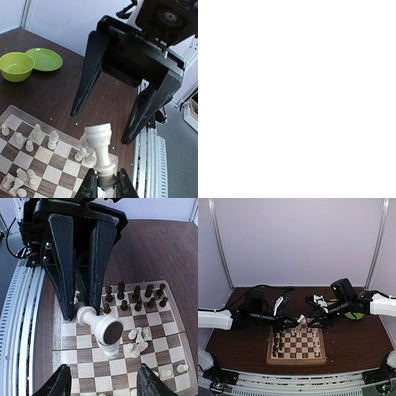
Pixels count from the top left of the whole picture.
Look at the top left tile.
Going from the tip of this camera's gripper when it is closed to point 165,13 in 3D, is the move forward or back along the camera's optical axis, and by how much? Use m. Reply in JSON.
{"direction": "back", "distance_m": 0.025}

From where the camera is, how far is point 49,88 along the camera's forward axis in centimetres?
40.9

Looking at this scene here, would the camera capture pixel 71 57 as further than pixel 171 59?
Yes

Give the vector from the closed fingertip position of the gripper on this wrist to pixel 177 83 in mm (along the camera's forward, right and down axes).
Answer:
(27, 69, -71)

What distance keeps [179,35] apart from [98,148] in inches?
3.77

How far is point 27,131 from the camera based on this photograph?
26.2 cm

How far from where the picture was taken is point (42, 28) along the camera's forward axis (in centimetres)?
65.3

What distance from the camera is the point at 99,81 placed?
1.779ft

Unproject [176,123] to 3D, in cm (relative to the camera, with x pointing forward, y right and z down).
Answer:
(57.9, 36.4, 11.2)

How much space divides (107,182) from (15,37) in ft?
2.243

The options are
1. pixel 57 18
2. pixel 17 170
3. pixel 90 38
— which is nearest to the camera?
pixel 90 38

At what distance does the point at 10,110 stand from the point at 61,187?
19.7 centimetres

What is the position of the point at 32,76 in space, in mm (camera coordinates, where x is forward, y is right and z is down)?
(411, -213, -73)

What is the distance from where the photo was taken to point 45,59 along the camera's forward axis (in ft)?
1.612

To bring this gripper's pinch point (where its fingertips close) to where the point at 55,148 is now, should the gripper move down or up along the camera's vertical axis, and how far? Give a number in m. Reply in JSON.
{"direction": "down", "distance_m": 0.045}

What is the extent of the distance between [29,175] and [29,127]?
109 mm

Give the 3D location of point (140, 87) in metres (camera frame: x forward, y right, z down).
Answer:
(0.660, 0.203, -0.056)

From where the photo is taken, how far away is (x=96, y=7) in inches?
21.54

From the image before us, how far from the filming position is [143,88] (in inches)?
26.54

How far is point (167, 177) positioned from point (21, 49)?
0.700 meters

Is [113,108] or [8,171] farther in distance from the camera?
[113,108]

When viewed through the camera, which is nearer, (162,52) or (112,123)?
(162,52)

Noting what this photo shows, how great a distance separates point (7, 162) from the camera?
19.9 centimetres

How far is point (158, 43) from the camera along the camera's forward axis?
0.130m

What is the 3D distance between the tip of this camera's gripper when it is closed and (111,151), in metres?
0.267

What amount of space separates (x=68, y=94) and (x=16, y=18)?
56.4 cm

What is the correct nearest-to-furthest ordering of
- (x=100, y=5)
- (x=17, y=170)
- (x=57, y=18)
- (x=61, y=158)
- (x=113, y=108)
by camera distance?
(x=17, y=170) → (x=61, y=158) → (x=113, y=108) → (x=100, y=5) → (x=57, y=18)
